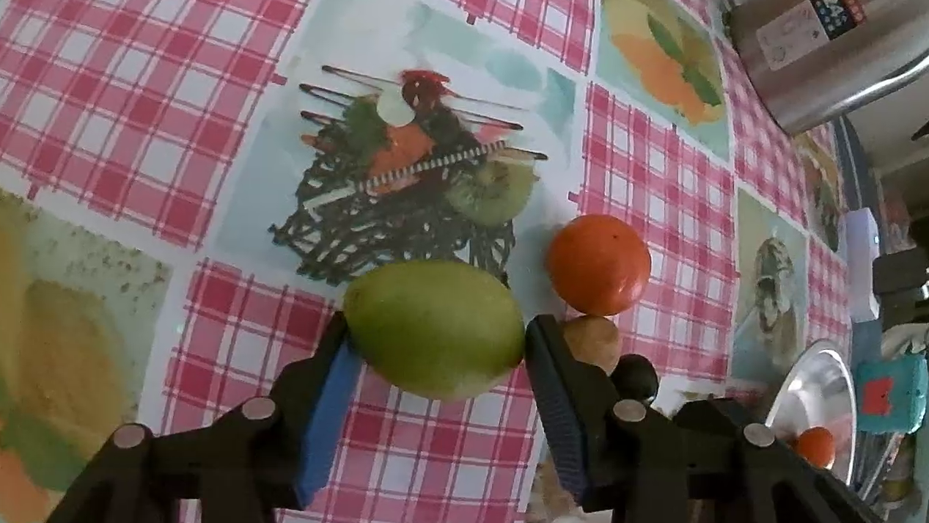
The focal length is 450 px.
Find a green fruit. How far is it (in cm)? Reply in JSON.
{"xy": [440, 328], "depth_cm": 10.3}
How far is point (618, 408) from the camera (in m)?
0.076
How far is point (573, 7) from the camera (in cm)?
20.4
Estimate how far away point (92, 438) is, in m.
0.088
